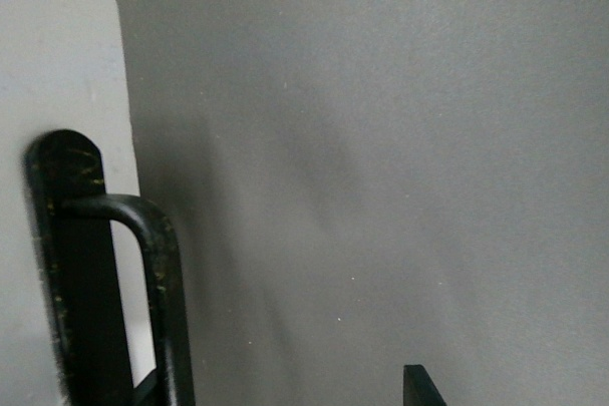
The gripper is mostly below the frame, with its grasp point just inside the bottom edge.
### Work out how far left or right the black handle near x=163, y=331 is from the claw. (Unit: centimeters)
Left: 4.0 cm.

